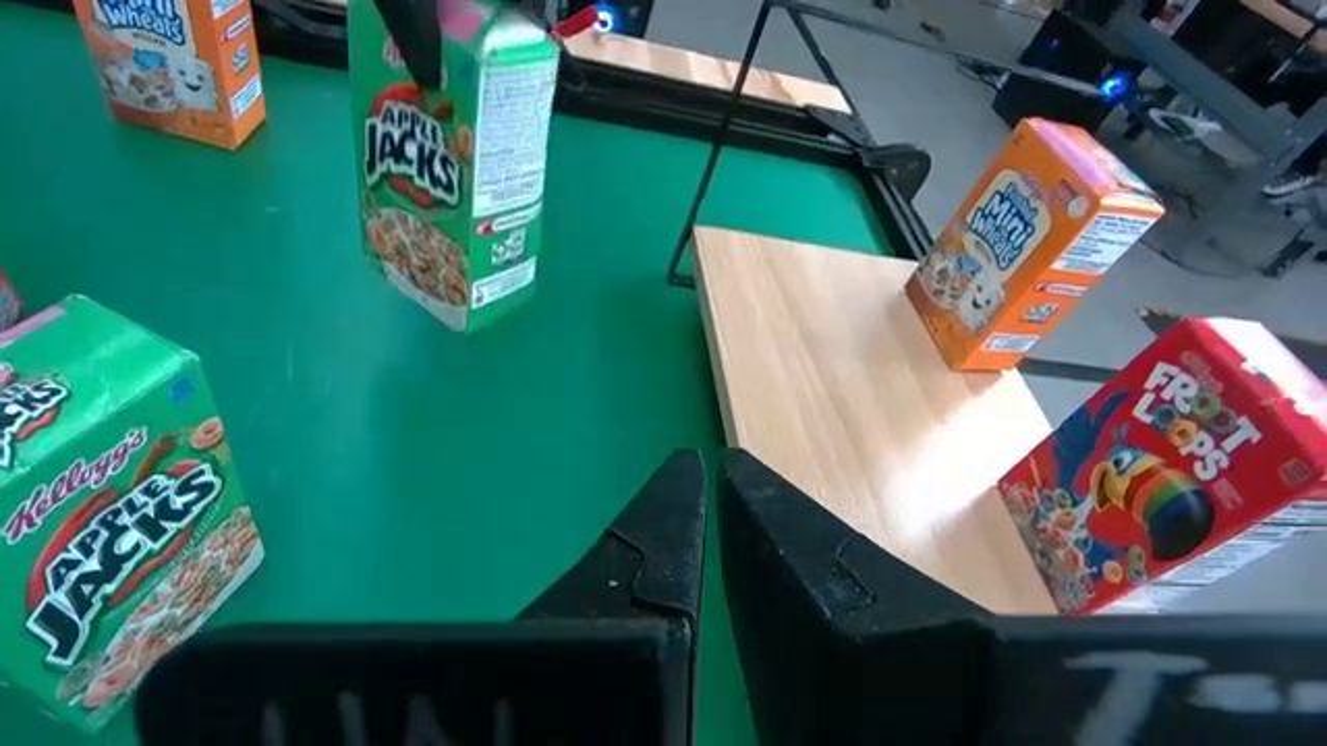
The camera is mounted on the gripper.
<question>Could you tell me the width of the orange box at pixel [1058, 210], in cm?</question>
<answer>Probably around 8 cm.</answer>
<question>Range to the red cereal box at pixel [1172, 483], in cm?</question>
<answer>Depth: 25 cm.</answer>
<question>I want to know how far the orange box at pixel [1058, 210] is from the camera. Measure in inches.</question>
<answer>13 in from the camera.</answer>
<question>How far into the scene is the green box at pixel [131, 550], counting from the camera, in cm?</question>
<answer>The green box at pixel [131, 550] sits about 19 cm away.</answer>
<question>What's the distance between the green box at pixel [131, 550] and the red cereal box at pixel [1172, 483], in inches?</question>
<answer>Roughly 14 in in a straight line.</answer>
